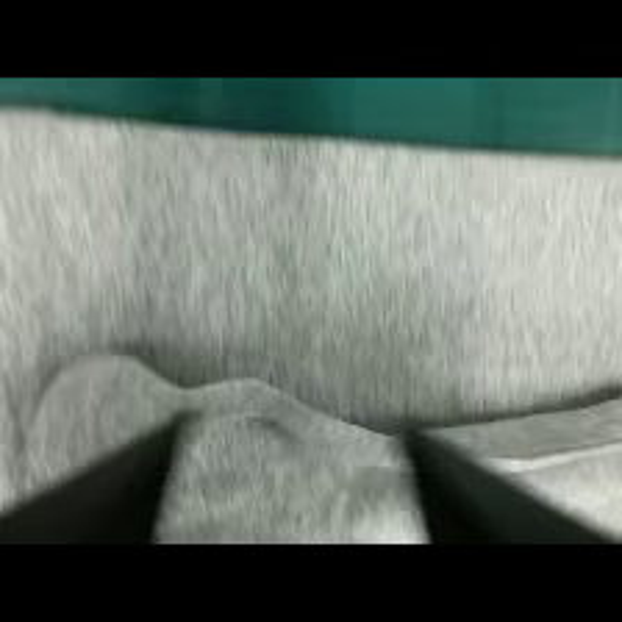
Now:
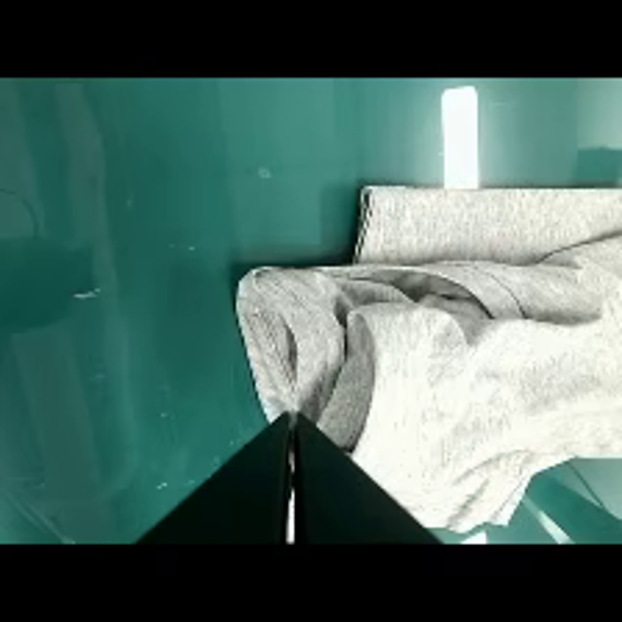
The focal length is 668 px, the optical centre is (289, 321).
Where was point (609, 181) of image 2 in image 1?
out of view
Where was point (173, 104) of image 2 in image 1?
out of view
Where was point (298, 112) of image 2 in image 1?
out of view
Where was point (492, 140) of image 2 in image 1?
out of view
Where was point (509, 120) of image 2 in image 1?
out of view
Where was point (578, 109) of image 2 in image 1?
out of view
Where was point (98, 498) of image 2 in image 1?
out of view
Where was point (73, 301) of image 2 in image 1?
out of view
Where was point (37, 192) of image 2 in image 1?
out of view
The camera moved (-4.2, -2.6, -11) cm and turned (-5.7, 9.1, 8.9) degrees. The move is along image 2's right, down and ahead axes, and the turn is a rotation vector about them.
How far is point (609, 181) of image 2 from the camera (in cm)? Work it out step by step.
In image 1: out of view, so can't triangulate
Estimated depth: about 40.8 cm
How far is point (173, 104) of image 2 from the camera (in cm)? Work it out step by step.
In image 1: out of view, so can't triangulate
Estimated depth: about 28.5 cm
